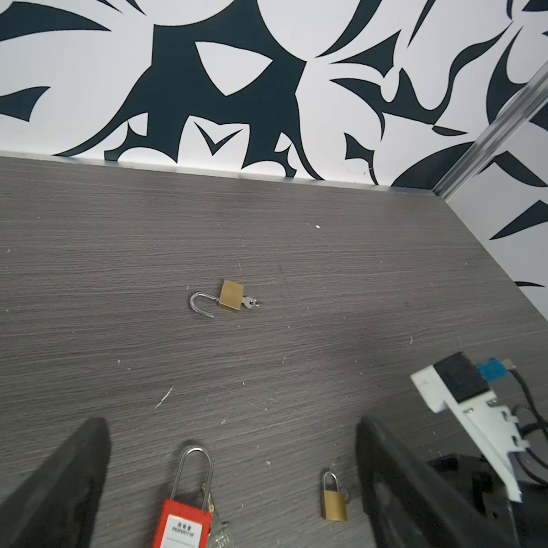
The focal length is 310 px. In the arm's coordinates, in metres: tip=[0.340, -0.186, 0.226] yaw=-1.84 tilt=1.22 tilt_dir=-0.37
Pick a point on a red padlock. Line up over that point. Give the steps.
Red padlock: pixel (185, 524)
Going straight down, the gripper lands at: (154, 516)
Error right in the image ≈ 0.022 m
Error up in the image ≈ -0.005 m
Image right, in the arm's axes = (cos(yaw), sin(yaw)) = (cos(-1.84), sin(-1.84)) = (-0.266, -0.964)
Image up, in the arm's axes = (-sin(yaw), cos(yaw)) = (0.964, -0.266)
Move = error right * image right + error up * image up = 0.022 * (-0.266, -0.964) + (-0.005) * (0.964, -0.266) = (-0.011, -0.020) m
New position = tip + move = (0.340, -0.186) + (-0.011, -0.020) = (0.329, -0.206) m
Distance to move = sqrt((-0.011)^2 + (-0.020)^2) = 0.023 m
Lined up before the move (within 0.02 m)? 0.023 >= 0.02, so no
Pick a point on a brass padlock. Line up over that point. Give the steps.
Brass padlock: pixel (331, 497)
Going straight down, the gripper lands at: (154, 516)
Error right in the image ≈ 0.156 m
Error up in the image ≈ 0.014 m
Image right, in the arm's axes = (cos(yaw), sin(yaw)) = (cos(-1.84), sin(-1.84)) = (-0.266, -0.964)
Image up, in the arm's axes = (-sin(yaw), cos(yaw)) = (0.964, -0.266)
Move = error right * image right + error up * image up = 0.156 * (-0.266, -0.964) + 0.014 * (0.964, -0.266) = (-0.028, -0.154) m
New position = tip + move = (0.340, -0.186) + (-0.028, -0.154) = (0.312, -0.340) m
Distance to move = sqrt((-0.028)^2 + (-0.154)^2) = 0.157 m
Lined up before the move (within 0.02 m)? 0.157 >= 0.02, so no
